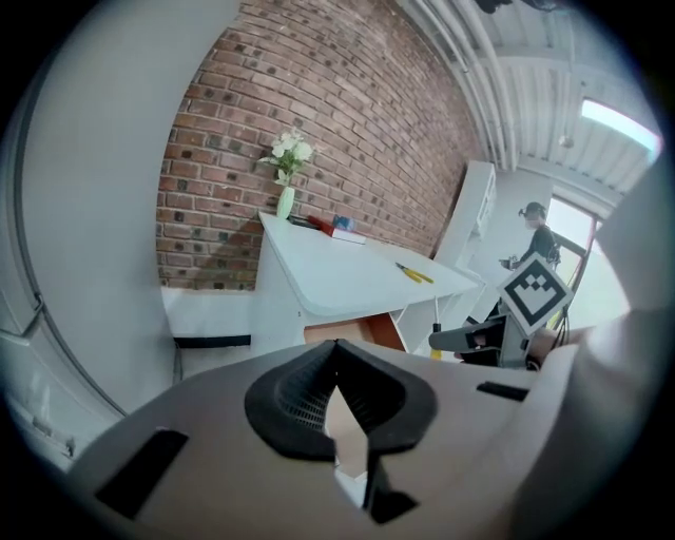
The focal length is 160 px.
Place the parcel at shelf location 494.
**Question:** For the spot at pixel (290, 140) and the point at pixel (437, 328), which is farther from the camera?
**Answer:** Of the pair the spot at pixel (290, 140) and the point at pixel (437, 328), the one farther out is the spot at pixel (290, 140).

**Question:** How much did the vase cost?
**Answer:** Can't tell from the photo

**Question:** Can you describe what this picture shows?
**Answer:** A wide fisheye view past a black gripper shows a white table with a vase of white flowers, a few small items and yellow-handled pliers against a brick wall, with a person in the background.

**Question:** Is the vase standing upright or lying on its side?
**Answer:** Standing upright

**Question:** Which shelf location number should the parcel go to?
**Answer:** Shelf location 494

